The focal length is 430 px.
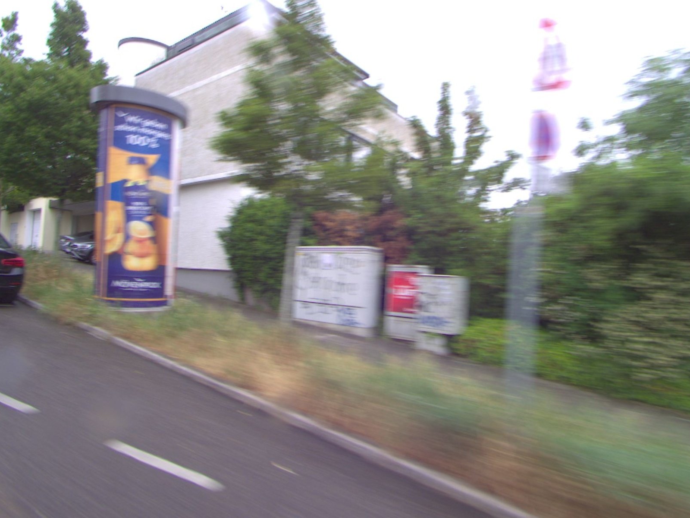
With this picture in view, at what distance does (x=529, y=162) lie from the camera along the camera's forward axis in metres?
3.17

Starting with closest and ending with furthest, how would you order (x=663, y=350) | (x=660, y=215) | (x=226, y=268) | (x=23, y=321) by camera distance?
(x=663, y=350)
(x=660, y=215)
(x=23, y=321)
(x=226, y=268)

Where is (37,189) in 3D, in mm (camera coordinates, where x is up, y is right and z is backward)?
(1602, -7360, -10654)

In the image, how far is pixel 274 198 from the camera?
6108 millimetres

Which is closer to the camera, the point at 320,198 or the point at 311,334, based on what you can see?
the point at 320,198

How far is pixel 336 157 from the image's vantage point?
17.9ft

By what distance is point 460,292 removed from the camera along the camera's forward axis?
763 centimetres

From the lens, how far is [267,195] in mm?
6374

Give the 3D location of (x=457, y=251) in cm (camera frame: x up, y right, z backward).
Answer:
(13, 217, -806)

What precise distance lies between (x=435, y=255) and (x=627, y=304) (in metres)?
3.66

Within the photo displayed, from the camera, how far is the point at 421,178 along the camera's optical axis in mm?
9269

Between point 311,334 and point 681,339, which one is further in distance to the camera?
point 311,334

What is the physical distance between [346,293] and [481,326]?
9.19ft

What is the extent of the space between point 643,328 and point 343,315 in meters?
5.38

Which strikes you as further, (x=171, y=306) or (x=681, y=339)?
(x=171, y=306)

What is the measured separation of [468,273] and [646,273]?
2732 mm

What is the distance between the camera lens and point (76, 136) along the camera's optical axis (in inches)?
422

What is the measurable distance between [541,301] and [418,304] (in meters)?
2.12

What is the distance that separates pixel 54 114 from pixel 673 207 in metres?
12.4

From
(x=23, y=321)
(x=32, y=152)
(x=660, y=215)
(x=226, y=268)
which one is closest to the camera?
(x=660, y=215)

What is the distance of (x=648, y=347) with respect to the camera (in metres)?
5.88

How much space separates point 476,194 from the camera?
10126 millimetres

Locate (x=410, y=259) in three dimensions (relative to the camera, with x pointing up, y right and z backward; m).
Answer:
(-0.01, 1.27, -8.09)
